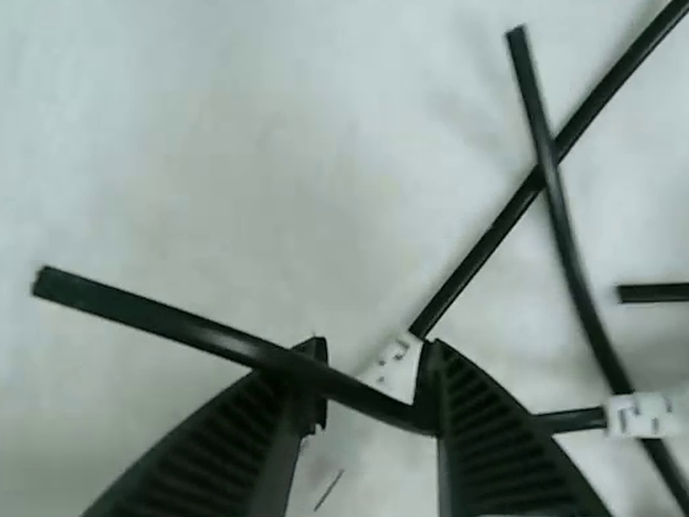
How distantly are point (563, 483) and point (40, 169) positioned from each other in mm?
201

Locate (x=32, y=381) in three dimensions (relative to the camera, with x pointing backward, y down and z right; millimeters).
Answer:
(-211, 43, -109)

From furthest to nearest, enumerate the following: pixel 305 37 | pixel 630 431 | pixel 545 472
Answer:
pixel 305 37 → pixel 630 431 → pixel 545 472

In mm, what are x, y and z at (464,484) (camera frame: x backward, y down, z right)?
(-88, 33, 18)

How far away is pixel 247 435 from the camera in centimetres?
10.0

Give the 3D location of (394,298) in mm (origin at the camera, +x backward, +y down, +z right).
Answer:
(-179, 12, 15)

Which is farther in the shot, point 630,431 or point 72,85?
point 72,85

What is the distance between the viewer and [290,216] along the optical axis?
0.621ft

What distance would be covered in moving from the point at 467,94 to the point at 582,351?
0.080m

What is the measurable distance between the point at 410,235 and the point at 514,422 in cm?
8.5

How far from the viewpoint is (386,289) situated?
180mm

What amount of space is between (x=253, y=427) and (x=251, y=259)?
0.313ft

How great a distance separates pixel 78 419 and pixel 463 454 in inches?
6.18

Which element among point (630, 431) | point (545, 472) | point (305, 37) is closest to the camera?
point (545, 472)

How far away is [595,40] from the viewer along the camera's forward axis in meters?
0.169

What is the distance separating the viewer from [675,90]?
164 mm

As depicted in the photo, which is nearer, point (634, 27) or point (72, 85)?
point (634, 27)

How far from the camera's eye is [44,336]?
0.211 meters

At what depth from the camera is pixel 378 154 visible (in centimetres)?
18.2

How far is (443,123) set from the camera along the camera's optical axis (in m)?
0.178

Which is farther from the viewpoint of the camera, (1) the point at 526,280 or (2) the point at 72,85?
(2) the point at 72,85

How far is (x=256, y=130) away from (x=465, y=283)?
8.2 centimetres

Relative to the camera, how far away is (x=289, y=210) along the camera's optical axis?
190mm
